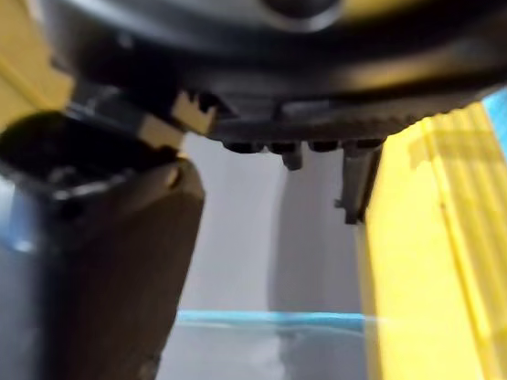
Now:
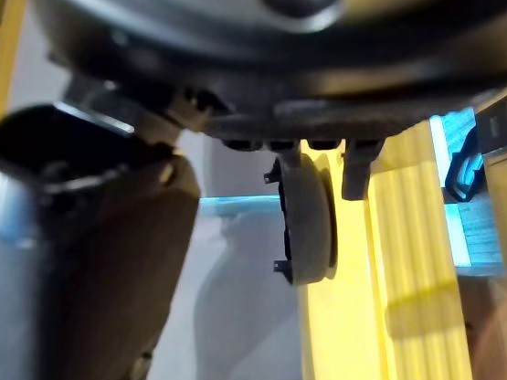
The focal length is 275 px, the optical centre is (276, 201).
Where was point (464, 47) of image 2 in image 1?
on the gripper
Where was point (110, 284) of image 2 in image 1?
on the gripper
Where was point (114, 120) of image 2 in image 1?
moved
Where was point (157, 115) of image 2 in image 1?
on the gripper
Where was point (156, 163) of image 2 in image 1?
on the gripper
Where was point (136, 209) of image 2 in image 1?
on the gripper
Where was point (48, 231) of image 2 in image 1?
on the gripper
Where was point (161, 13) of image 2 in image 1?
moved
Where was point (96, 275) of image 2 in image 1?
on the gripper
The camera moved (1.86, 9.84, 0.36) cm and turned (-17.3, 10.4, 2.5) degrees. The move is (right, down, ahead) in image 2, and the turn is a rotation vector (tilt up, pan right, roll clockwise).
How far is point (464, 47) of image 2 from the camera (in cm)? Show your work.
Match in image 1: it moves with the camera, so can't triangulate
Depth ~ 4.6 cm
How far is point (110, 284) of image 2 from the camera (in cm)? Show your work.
Match in image 1: it moves with the camera, so can't triangulate
Depth ~ 5.3 cm
